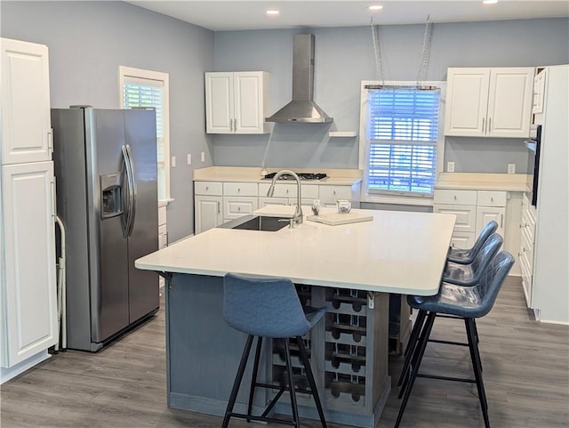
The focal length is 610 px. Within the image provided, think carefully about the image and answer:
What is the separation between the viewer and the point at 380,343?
3254 millimetres

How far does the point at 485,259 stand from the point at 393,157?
11.6 feet

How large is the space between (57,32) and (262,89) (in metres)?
2.80

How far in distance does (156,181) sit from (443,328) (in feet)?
8.19

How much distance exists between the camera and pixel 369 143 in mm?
6816

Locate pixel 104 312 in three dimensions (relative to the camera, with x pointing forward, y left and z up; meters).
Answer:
(4.13, 1.23, -0.67)

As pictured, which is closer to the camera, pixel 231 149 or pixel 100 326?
pixel 100 326

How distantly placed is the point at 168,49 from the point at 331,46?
6.04 feet

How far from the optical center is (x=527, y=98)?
596 cm

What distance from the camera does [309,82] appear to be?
670 centimetres

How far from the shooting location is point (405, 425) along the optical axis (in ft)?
10.4

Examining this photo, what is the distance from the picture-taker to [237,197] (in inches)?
264

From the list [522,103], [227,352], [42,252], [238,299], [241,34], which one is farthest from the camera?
[241,34]

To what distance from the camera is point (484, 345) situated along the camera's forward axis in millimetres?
4312

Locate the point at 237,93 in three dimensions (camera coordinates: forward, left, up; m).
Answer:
(6.86, 0.53, 1.36)

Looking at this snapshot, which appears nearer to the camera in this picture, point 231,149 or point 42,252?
point 42,252

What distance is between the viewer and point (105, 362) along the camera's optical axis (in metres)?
3.95

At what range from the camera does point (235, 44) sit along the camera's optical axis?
709cm

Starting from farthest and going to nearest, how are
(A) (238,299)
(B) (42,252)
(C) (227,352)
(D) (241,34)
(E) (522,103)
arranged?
(D) (241,34)
(E) (522,103)
(B) (42,252)
(C) (227,352)
(A) (238,299)

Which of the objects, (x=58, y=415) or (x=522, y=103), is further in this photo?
(x=522, y=103)

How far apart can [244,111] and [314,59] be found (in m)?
0.98

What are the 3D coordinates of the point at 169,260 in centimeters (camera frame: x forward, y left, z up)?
(302, 57, -23)

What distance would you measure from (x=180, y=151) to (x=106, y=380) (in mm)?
3268
